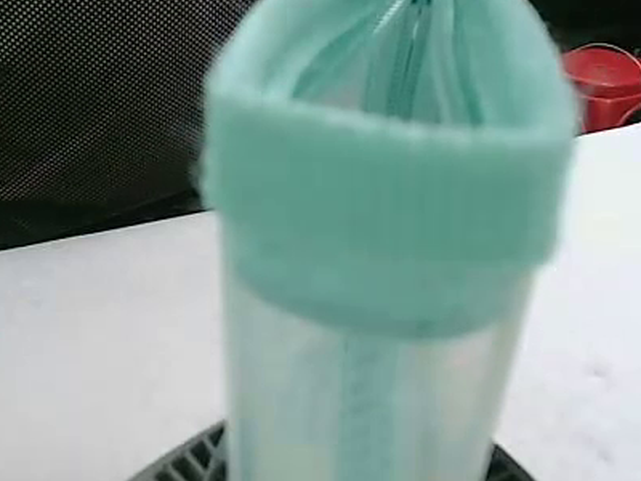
**What's the as-the-crow-flies distance from the spot at (80, 157) to the spot at (635, 313), in inches? A rough figure will do.**
18 in

**What depth would a depth sensor at the camera report for the spot at (635, 313), in inches? A rough figure will do.**
16 in

**So how far is the spot at (34, 124) from the spot at (133, 133), in inches? A rough figure will do.**
3 in

